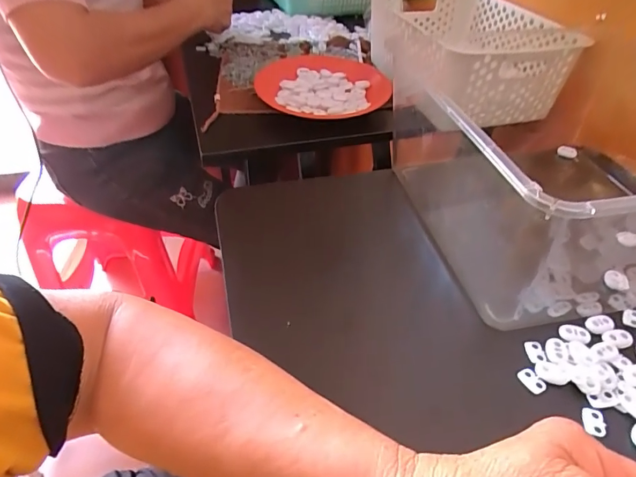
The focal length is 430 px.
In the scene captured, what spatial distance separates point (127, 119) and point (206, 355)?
63.1cm

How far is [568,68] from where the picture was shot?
23.18 inches

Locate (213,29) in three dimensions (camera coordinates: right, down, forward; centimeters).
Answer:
(-16.2, -32.5, 67.1)

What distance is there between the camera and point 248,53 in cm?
70.0

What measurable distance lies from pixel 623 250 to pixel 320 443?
1.246 feet

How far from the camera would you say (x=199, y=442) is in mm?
228

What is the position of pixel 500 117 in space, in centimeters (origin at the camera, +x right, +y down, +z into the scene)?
(25.5, -16.9, 60.3)

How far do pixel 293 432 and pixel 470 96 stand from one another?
0.488 metres

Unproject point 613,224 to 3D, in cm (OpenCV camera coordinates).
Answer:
(29.7, -1.4, 43.4)

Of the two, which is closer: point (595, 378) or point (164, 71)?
point (595, 378)

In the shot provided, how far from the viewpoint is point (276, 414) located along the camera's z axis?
22.6 cm

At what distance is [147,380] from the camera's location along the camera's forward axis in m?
0.242

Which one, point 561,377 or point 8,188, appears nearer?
point 561,377

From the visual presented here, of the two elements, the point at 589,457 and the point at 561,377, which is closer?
the point at 589,457

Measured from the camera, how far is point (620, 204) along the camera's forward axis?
0.235m

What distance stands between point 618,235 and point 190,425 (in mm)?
427

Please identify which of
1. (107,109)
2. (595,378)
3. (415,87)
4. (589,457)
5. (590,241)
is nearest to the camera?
(589,457)

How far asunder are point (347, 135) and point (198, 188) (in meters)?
0.368

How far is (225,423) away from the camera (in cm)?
22.6

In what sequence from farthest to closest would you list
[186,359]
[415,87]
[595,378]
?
1. [415,87]
2. [595,378]
3. [186,359]

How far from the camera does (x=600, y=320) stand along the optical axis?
350 millimetres

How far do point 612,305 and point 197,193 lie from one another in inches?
26.19

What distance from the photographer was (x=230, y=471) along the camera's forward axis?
0.731ft
